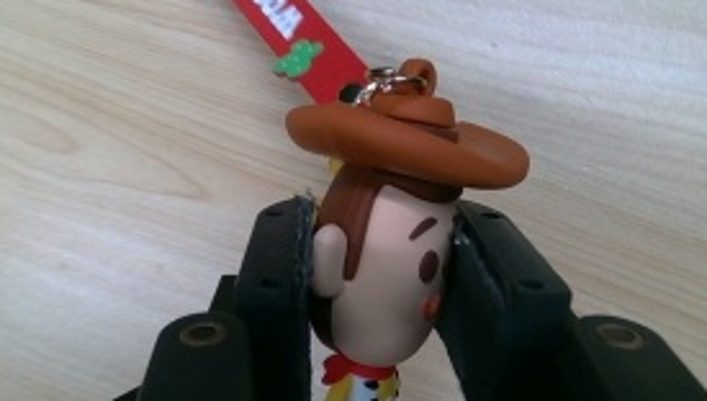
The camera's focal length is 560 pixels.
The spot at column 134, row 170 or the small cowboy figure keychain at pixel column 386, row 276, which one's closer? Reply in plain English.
It looks like the small cowboy figure keychain at pixel column 386, row 276 is nearer.
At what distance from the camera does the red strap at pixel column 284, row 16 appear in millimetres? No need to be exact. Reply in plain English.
The depth is 168 mm.
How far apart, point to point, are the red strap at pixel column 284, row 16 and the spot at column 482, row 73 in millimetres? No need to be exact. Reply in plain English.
Around 63 mm.
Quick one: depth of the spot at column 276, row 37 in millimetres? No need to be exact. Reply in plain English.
Depth: 168 mm.
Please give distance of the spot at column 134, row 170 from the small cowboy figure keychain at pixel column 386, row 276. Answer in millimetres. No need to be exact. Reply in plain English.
Just about 125 mm.
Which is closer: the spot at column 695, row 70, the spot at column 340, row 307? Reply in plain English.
The spot at column 340, row 307 is nearer the lens.
